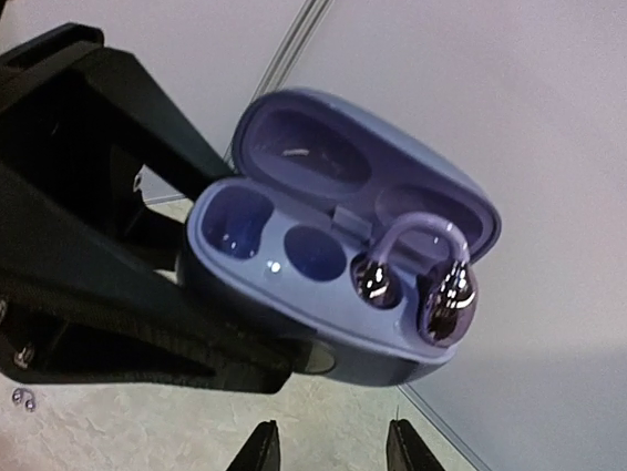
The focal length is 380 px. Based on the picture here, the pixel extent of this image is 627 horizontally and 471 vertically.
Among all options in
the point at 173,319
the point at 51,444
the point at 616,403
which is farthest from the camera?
the point at 616,403

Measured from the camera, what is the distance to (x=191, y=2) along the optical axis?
45.7cm

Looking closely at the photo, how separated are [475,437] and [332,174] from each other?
0.688 m

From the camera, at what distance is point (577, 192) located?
0.425 meters

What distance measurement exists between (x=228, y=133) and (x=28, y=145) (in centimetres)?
70.1

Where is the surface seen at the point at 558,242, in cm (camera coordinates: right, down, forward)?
(34.4, 0.8, 45.3)

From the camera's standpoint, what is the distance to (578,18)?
368 millimetres

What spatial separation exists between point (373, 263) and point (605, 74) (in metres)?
0.526

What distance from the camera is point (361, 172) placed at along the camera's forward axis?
77 mm

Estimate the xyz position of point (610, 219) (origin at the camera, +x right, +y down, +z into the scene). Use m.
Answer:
(0.402, -0.024, 0.401)

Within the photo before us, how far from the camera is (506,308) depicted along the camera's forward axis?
1.689 ft

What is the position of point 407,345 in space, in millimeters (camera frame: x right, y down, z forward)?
(18, 21, 70)

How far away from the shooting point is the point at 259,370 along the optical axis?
71 millimetres

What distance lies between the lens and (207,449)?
0.385m

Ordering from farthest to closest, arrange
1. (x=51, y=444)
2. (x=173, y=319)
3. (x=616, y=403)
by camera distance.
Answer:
(x=616, y=403), (x=51, y=444), (x=173, y=319)

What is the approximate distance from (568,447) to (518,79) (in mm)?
601

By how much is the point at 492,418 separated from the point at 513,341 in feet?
0.518

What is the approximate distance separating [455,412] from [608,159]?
49.0 centimetres

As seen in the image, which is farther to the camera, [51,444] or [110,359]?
[51,444]

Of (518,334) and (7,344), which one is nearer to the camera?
(7,344)

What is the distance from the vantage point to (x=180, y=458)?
35.9 cm

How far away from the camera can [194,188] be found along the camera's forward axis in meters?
0.084
